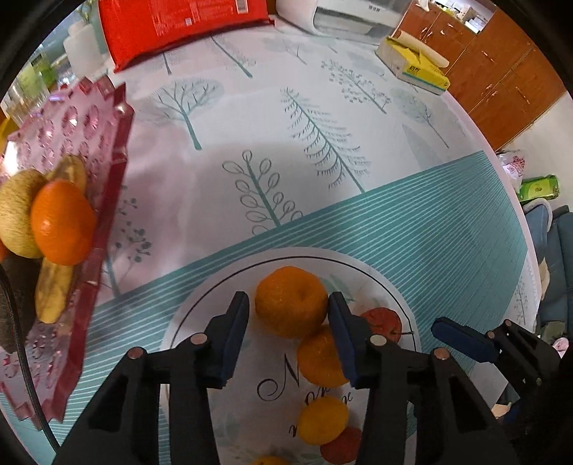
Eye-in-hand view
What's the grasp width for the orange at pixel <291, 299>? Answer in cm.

3.8cm

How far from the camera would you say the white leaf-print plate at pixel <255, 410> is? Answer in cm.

The white leaf-print plate at pixel <255, 410> sits about 11.5cm away.

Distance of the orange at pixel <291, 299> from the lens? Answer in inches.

That's 4.2in.

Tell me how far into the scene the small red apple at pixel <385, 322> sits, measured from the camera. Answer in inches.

Roughly 4.9in from the viewpoint.

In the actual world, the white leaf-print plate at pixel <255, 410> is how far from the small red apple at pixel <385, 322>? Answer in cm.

approx 10.4cm

